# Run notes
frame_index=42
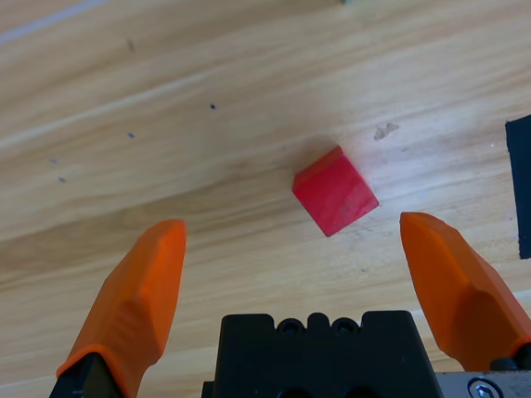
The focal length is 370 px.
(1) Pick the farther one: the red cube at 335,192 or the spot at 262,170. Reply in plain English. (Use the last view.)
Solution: The spot at 262,170 is deeper.
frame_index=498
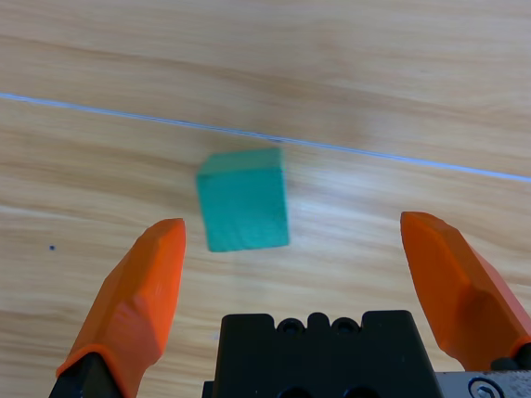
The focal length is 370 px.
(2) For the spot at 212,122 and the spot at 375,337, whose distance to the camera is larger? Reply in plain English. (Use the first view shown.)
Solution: The spot at 212,122 is the farther one.
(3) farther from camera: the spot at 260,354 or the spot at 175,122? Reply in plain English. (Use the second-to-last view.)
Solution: The spot at 175,122, by depth.
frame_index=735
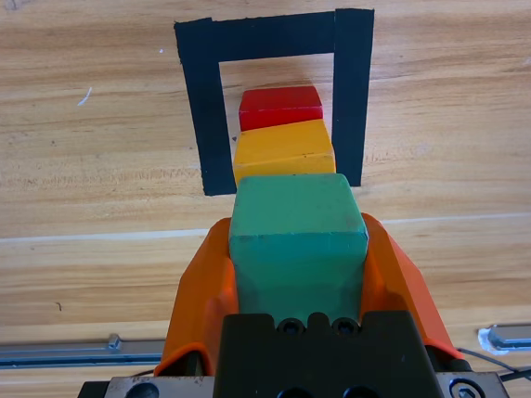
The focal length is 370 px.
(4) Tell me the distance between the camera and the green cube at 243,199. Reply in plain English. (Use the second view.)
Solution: Depth: 6.6 inches.
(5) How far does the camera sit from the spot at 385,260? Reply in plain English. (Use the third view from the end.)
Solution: 11.0 inches or so.
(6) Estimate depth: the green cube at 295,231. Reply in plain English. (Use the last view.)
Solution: It's 4.3 inches away.
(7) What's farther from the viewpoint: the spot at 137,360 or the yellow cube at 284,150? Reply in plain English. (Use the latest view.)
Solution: I'd go with the spot at 137,360.
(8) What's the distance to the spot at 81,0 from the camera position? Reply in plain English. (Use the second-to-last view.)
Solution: 7.1 inches.
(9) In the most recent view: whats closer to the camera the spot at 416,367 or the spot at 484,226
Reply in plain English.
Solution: The spot at 416,367 is in front.
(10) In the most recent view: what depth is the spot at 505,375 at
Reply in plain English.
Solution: It's about 13.0 inches away.
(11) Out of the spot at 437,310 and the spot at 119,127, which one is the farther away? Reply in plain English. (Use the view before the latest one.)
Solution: Looks like the spot at 119,127.
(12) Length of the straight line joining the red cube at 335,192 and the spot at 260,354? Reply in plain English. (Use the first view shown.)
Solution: Around 6.6 inches, point to point.
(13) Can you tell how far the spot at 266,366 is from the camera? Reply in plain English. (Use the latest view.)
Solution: Estimated at 2.7 inches.
